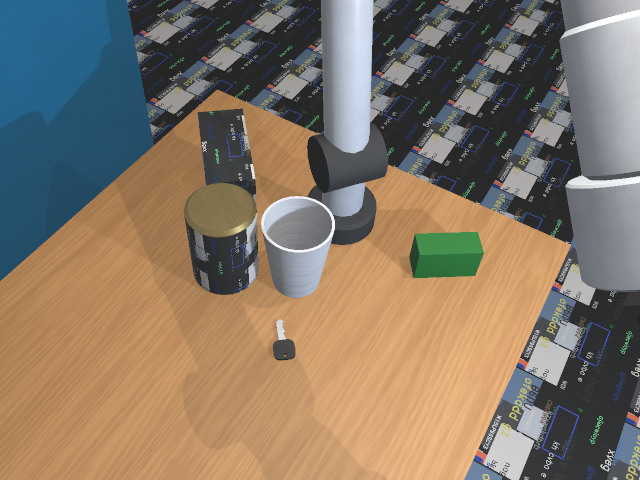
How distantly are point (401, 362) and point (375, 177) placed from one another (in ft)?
0.666

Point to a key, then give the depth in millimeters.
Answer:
[283, 344], 716 millimeters

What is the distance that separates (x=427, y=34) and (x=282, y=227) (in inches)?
62.83

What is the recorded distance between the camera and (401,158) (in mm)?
1788

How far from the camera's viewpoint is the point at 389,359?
28.14 inches

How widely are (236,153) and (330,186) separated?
13.5 cm

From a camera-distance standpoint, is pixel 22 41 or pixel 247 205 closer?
pixel 247 205

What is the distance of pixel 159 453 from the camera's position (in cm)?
63.8

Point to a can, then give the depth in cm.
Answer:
(222, 237), 67.3 cm

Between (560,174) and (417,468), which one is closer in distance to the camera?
(417,468)

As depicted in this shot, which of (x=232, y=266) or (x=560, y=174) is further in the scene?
(x=560, y=174)

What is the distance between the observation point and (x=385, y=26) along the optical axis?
7.123ft

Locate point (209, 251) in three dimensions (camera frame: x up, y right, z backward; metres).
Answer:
(-0.012, -0.113, -0.692)

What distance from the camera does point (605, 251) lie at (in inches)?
13.50

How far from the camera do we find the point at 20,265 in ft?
2.516

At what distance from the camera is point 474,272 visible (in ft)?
2.575

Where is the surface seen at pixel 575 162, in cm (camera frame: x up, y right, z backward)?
(20.8, 68.5, -181.3)

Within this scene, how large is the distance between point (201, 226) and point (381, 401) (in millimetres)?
253

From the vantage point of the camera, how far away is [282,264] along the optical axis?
2.305 ft
